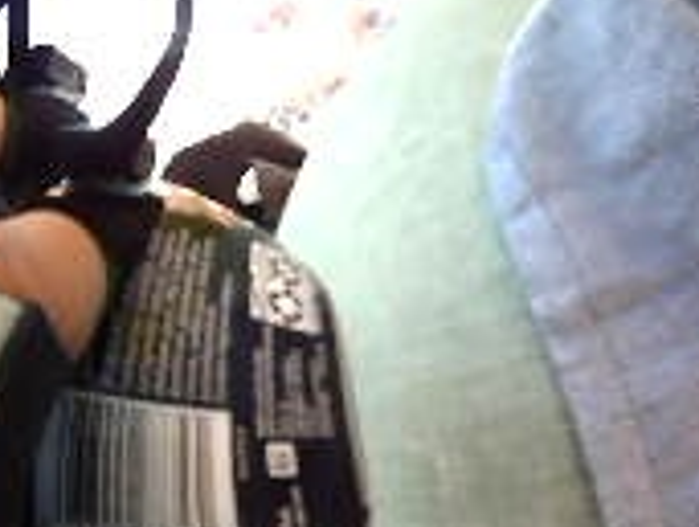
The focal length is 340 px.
depth check: point (x=529, y=508) vs point (x=656, y=422), which is farther
Point (x=529, y=508).
Can you estimate how far point (x=529, y=508) is from point (x=656, y=422)?
Around 5.3 cm.
i need the depth for point (x=607, y=345)
Around 8.4 cm.
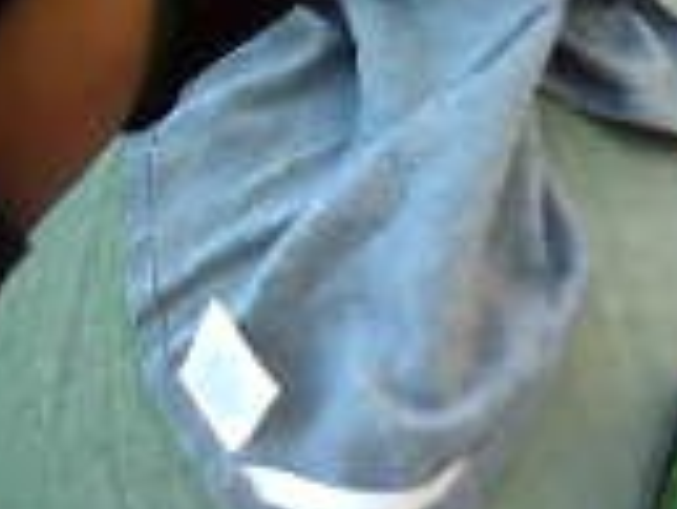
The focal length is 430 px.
depth check: point (x=616, y=34) vs point (x=621, y=81), which is farther
Point (x=616, y=34).
Can you estimate how far point (x=291, y=354) is from point (x=621, y=81)?
Around 19.7 cm.
i need the depth for point (x=369, y=97)
Around 17.6 cm.
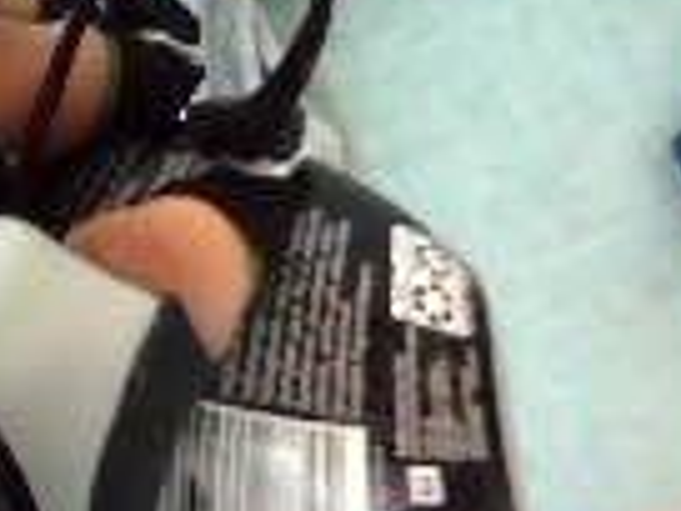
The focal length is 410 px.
depth check: point (x=553, y=132) vs point (x=237, y=27), which is farther
Point (x=237, y=27).
Can you estimate how far point (x=553, y=132) is from point (x=503, y=328)?
Around 8.9 cm.
i need the depth for point (x=503, y=328)
Around 17.3 cm.
